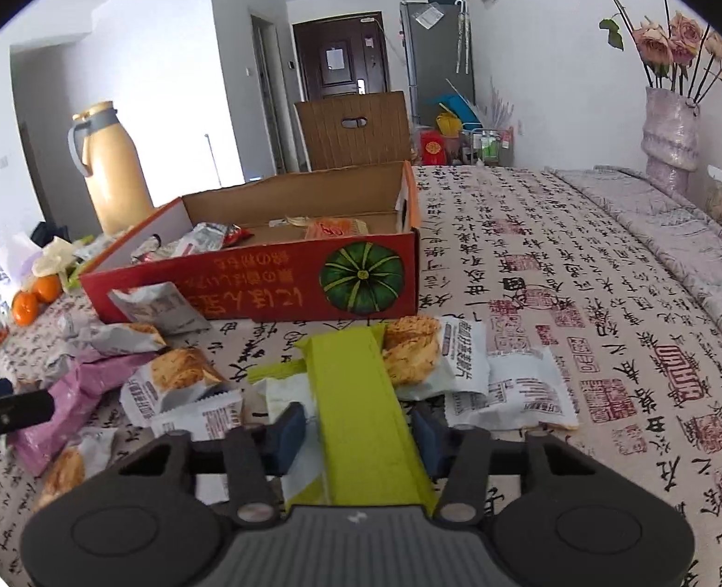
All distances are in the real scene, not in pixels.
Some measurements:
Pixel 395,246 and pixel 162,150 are 3.203 m apart.
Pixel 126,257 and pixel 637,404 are 0.496 m apart.
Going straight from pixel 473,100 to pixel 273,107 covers 2.143 m.
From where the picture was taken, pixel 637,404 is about 0.157 m away.
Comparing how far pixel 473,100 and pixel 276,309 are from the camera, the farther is pixel 473,100.
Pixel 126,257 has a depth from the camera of 0.335 m.
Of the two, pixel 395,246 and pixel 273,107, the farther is pixel 273,107.
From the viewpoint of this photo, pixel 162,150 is 2.542 m away.
